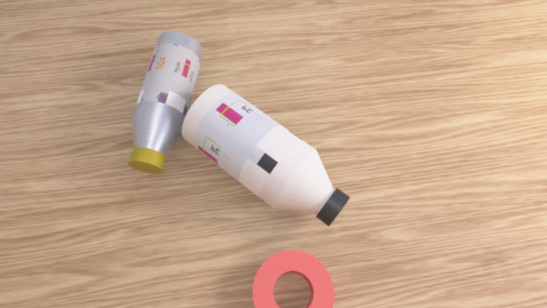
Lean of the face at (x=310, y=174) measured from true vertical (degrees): 59
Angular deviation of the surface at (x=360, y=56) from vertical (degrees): 90
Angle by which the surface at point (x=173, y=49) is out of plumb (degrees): 83
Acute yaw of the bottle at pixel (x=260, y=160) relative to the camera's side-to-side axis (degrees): 38
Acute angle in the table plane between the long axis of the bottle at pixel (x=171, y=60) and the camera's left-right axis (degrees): 82
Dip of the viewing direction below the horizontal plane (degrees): 67
